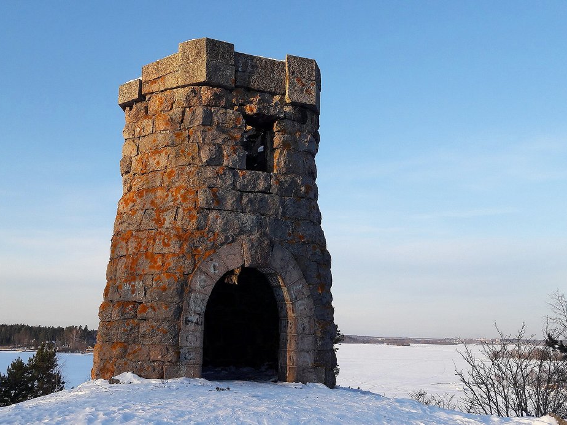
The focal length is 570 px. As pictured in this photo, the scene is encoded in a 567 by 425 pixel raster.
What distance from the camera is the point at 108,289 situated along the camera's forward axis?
278 inches

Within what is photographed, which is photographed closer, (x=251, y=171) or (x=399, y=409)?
(x=399, y=409)

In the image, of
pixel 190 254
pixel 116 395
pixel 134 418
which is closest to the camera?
pixel 134 418

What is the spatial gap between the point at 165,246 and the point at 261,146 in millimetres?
2687

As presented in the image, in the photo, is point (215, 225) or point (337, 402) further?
point (215, 225)

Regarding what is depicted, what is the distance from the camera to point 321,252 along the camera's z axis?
7507 mm

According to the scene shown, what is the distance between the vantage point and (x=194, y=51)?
23.7 feet

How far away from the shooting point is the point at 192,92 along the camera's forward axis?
7.16m

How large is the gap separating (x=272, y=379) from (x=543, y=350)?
10.5m

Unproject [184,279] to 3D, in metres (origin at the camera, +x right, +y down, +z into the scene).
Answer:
(-1.15, 0.78, 6.59)

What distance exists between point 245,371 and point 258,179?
3.34m

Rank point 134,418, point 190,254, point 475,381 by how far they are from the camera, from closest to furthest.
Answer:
1. point 134,418
2. point 190,254
3. point 475,381

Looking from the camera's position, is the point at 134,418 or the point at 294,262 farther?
the point at 294,262

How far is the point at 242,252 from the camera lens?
22.3 feet

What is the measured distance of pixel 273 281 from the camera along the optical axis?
717cm

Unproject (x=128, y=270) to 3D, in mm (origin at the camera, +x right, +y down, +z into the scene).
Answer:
(-1885, 701, 6902)

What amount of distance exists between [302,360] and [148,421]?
293 cm

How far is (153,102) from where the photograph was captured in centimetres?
744

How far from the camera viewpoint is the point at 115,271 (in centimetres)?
709

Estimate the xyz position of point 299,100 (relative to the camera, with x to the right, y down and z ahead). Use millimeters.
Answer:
(206, -1495, 7581)

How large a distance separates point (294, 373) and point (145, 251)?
233 centimetres

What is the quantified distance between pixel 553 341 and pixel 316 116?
12117 millimetres

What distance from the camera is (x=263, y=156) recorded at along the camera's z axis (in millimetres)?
8465
